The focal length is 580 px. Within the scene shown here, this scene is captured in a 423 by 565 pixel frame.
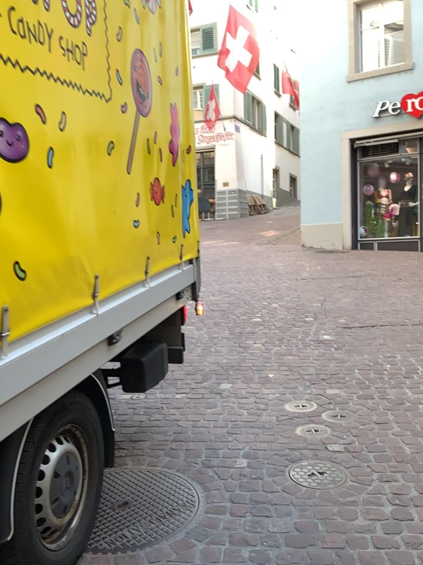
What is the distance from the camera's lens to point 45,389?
1835mm

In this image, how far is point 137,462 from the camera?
300 centimetres

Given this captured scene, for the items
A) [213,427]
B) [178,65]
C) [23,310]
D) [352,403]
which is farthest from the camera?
[352,403]

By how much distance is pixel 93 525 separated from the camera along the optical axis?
94.2 inches

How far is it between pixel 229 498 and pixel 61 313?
1.25 metres

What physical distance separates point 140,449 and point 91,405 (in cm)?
90

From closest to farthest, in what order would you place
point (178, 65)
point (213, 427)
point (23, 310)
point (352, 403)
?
point (23, 310) < point (178, 65) < point (213, 427) < point (352, 403)

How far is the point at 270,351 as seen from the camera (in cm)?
493

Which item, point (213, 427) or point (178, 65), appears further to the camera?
point (213, 427)

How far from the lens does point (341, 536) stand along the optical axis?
2.29m

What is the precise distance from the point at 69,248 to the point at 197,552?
1255mm

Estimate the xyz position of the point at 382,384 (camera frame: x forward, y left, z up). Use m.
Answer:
(4.05, -1.18, -0.70)

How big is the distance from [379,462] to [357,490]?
0.31 meters

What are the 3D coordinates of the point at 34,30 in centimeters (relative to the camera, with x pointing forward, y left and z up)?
(169, 52, 74)

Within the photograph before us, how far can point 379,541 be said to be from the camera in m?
2.25

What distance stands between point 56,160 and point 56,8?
48 centimetres

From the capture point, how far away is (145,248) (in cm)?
275

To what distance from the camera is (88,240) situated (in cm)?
208

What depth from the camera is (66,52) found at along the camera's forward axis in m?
1.89

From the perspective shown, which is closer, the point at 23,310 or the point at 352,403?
the point at 23,310

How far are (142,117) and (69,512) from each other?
167 cm

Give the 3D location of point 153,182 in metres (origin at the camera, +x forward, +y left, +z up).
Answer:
(2.81, 0.28, 0.48)

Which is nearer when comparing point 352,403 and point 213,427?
point 213,427
